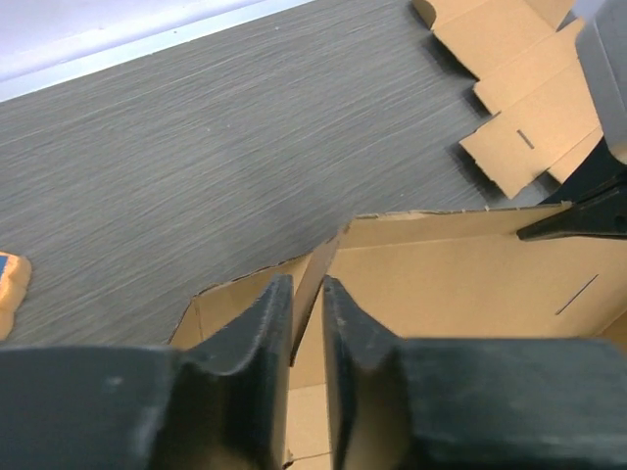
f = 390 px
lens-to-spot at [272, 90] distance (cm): 42
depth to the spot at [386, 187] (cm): 42
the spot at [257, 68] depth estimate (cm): 43
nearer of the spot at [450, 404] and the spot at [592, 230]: spot at [450, 404]
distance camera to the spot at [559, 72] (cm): 52
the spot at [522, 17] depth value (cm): 54
